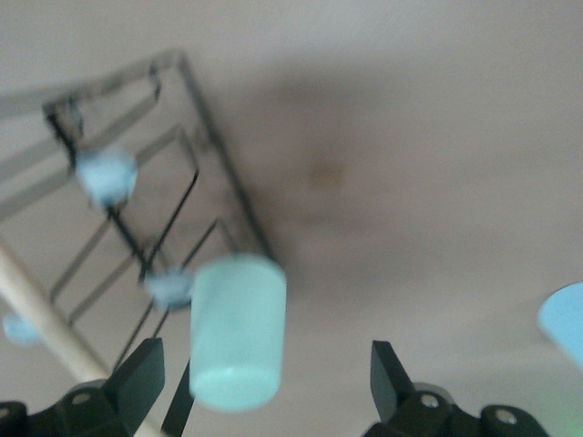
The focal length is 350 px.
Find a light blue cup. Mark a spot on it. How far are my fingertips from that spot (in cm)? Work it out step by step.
Where the fingertips would meet: at (270, 348), depth ≈ 16.4 cm
Light blue cup: at (238, 323), depth ≈ 21.1 cm
Forward = object depth - fingertip depth = 21.1 - 16.4 = 4.7 cm
Right of the fingertips ≈ -2.3 cm
Down from the fingertips ≈ 0.2 cm
Total distance = √(forward² + right² + down²) = √(4.7² + (-2.3)² + 0.2²) = 5.2 cm
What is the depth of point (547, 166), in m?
0.296
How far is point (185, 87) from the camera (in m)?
0.284
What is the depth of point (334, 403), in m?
0.455
